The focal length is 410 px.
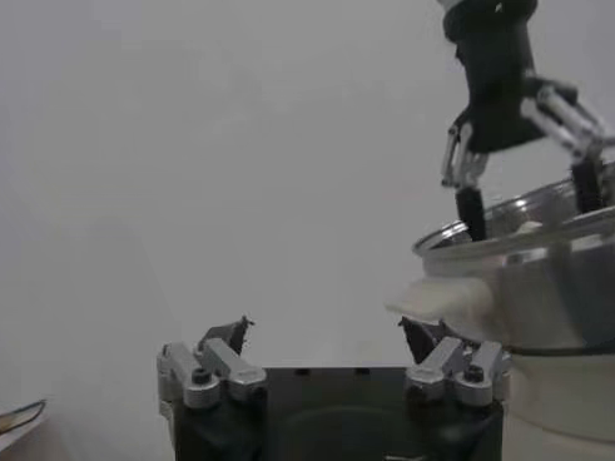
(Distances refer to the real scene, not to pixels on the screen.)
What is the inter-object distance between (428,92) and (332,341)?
436 mm

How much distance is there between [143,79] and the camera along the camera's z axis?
2.135 ft

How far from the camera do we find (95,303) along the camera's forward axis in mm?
655

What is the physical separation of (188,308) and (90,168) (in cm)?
27.2

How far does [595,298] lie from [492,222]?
243 mm

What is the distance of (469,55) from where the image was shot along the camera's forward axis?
30.2 cm

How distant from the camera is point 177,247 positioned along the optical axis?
0.659m

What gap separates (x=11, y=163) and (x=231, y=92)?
0.365 meters

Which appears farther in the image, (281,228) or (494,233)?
(281,228)

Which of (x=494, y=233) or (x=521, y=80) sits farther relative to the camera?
(x=494, y=233)

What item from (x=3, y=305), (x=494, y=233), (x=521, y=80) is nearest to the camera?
(x=521, y=80)

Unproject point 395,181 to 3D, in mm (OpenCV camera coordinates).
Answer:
(142, -80, 673)

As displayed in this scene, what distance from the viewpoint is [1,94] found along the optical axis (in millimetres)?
640

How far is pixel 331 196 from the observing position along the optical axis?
669 millimetres

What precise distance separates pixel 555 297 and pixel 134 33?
687mm

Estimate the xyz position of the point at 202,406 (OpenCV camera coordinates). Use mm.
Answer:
(-39, 65, 151)

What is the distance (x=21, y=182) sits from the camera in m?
0.644

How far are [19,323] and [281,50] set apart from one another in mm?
606

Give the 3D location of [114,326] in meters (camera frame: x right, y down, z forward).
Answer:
(-0.311, 0.154, 0.657)

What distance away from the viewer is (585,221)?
20.1 cm

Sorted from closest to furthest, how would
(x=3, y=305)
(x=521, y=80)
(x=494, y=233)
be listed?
(x=521, y=80) < (x=494, y=233) < (x=3, y=305)

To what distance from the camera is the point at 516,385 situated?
25.5 cm

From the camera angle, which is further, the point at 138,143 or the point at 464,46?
the point at 138,143
